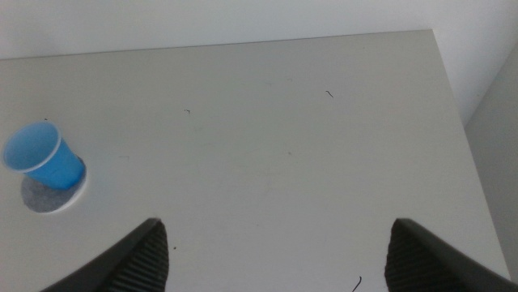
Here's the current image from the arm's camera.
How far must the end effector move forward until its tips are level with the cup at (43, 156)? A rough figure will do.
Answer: Roughly 31 centimetres.
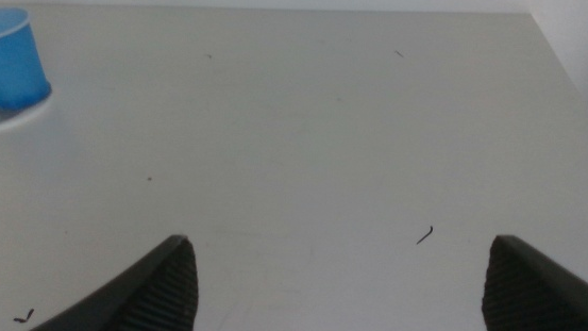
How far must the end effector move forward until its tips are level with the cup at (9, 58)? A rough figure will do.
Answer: Roughly 31 centimetres.
